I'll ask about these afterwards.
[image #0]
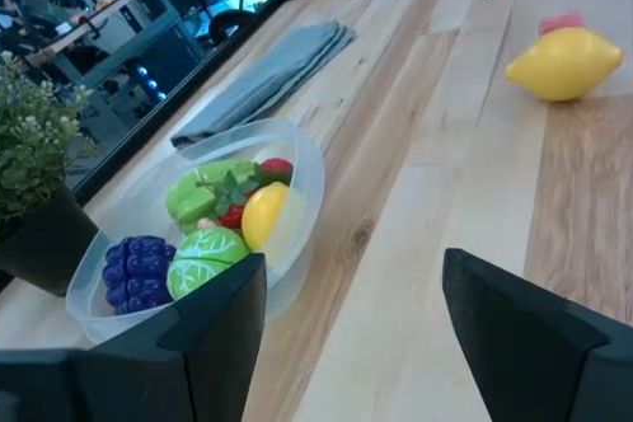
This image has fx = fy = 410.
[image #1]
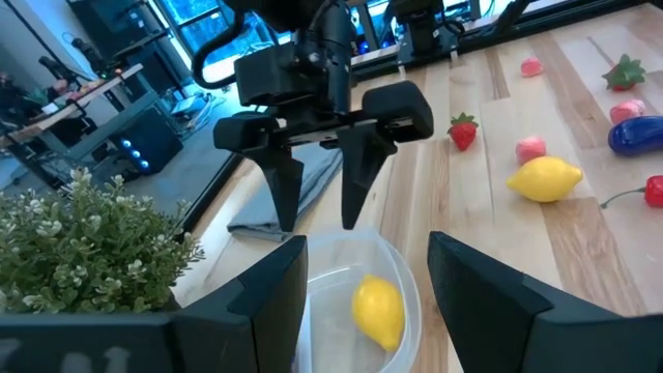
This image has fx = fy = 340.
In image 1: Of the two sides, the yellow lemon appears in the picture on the right.
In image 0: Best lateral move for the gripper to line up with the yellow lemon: right.
